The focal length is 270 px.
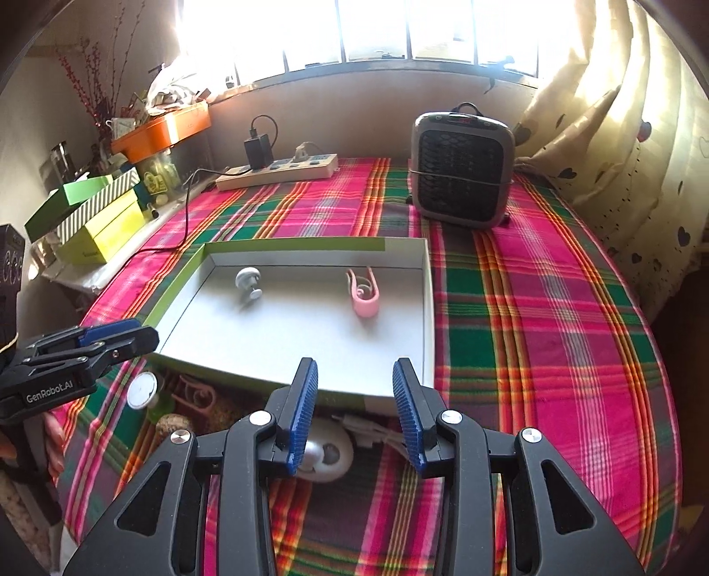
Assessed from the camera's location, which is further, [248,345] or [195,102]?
[195,102]

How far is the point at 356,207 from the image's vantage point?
360 millimetres

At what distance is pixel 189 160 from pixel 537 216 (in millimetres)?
749

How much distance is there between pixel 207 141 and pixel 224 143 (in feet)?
0.161

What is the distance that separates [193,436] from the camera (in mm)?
65

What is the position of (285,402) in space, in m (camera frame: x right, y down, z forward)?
(-0.023, 0.036, 0.088)

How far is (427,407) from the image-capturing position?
81 millimetres

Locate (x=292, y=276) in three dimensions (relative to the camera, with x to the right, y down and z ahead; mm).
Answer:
(-59, -21, 266)

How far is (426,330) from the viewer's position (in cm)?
18.8

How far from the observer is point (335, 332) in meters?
0.215

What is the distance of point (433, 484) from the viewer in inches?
5.07

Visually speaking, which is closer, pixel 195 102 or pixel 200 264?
pixel 200 264

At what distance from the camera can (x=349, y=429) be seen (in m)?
0.151

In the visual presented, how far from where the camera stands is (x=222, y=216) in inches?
15.82

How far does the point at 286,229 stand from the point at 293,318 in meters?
0.153

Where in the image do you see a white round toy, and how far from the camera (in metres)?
[326, 457], 0.132 metres

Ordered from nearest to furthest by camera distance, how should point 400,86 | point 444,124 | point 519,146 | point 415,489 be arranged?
1. point 415,489
2. point 444,124
3. point 519,146
4. point 400,86

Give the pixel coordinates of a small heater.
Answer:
(461, 171)

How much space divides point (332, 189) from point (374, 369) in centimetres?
31.9
